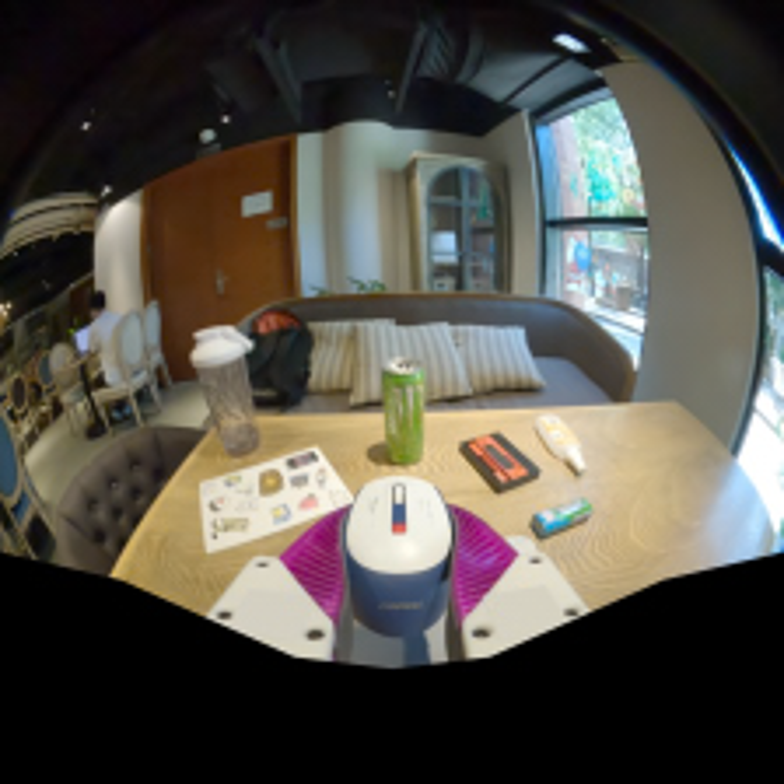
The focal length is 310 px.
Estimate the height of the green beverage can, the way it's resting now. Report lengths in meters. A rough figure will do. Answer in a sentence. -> It stands 0.15 metres high.
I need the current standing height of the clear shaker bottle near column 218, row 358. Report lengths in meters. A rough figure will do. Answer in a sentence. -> It's 0.21 metres tall.
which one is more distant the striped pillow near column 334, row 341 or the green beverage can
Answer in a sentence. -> I'd go with the striped pillow.
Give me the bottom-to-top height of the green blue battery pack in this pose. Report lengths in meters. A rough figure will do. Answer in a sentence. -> Its top is 0.02 metres up.
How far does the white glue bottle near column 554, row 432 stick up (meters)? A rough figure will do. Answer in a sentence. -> It's 0.02 metres tall.
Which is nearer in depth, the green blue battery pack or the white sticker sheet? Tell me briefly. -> The green blue battery pack.
